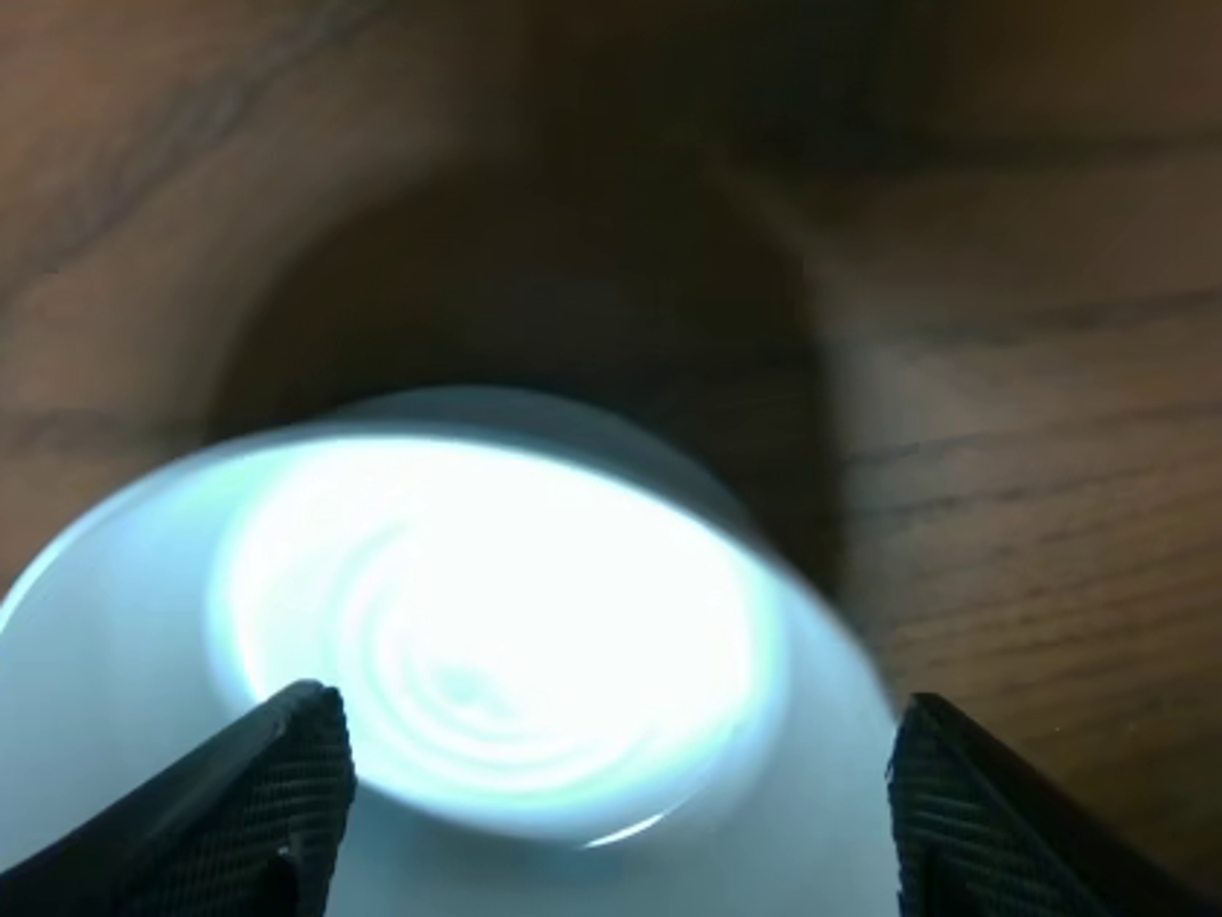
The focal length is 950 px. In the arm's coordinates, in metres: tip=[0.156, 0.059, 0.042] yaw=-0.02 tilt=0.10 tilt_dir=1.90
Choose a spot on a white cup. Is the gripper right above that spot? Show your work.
White cup: pixel (452, 551)
Spot straight below the gripper: (621, 537)
Offset right in the image ≈ -0.026 m
Offset up in the image ≈ -0.004 m
Image right, in the arm's axes = (cos(yaw), sin(yaw)) = (cos(-0.02), sin(-0.02)) = (1.000, -0.020)
Image up, in the arm's axes = (-sin(yaw), cos(yaw)) = (0.020, 1.000)
Move = offset right * image right + offset up * image up = -0.026 * (1.000, -0.020) + (-0.004) * (0.020, 1.000) = (-0.026, -0.003) m
Goal = tip + move = (0.156, 0.059) + (-0.026, -0.003) = (0.130, 0.056) m
Length of the move = sqrt((-0.026)^2 + (-0.003)^2) = 0.026 m
Lined up (within 0.02 m)? 0.026 >= 0.02, so no
